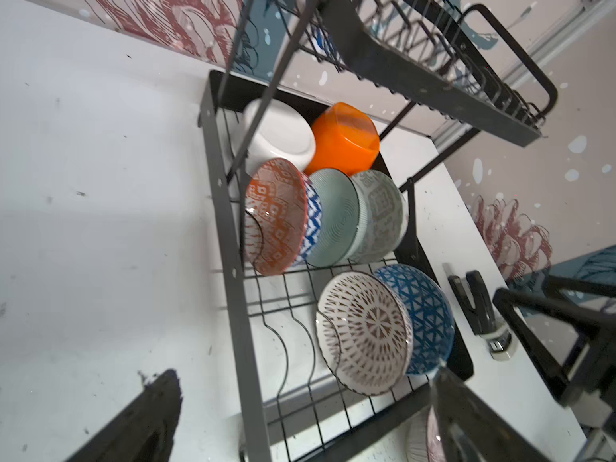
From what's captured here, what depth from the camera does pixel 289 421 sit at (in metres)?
0.271

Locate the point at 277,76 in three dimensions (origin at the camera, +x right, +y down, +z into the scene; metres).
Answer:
(-0.022, -0.103, 0.191)

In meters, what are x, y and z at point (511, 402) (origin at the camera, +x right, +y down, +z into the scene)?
(0.340, 0.268, 0.457)

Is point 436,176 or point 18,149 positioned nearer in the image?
point 18,149

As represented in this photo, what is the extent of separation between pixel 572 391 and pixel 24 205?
444mm

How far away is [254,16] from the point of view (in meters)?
0.449

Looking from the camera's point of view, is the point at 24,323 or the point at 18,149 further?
the point at 18,149

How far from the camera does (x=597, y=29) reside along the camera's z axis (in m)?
0.557

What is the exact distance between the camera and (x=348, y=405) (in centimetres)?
30.9

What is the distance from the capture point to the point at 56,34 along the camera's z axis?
0.324 m

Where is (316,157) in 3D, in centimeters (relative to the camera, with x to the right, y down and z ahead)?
(1.3, -10.1, 39.3)

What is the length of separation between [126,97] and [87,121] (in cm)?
6.1

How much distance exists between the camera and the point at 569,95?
59.5 centimetres

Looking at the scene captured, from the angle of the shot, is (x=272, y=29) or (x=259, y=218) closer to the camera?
(x=259, y=218)

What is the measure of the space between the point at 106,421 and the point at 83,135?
0.866 ft

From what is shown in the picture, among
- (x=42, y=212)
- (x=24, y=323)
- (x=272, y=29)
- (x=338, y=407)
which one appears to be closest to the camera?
(x=24, y=323)

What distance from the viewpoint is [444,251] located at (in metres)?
0.559

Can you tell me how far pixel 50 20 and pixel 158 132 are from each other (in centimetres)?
18.7

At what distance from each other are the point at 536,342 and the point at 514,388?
1.237ft

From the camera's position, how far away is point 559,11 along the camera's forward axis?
0.574 meters

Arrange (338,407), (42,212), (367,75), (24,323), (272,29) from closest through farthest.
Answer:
(367,75) < (24,323) < (42,212) < (338,407) < (272,29)

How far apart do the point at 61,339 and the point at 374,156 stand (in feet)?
1.283

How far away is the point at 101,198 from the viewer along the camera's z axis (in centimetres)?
27.1
